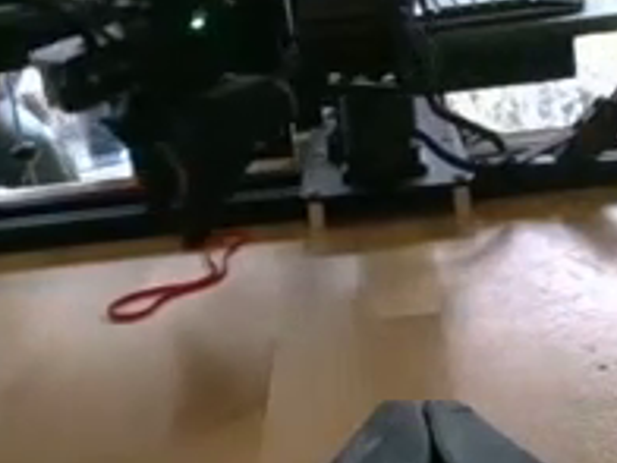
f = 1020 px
[INFO] the spot at pixel (26, 45) z distance from camera: 106.6 cm
[INFO] depth order the spot at pixel (266, 363) vs the spot at pixel (615, 231) - farther: the spot at pixel (615, 231)
[INFO] distant one of the spot at pixel (23, 461), the spot at pixel (602, 51): the spot at pixel (602, 51)
[INFO] true distance the spot at pixel (23, 461) to the spot at pixel (278, 259): 25.8 cm
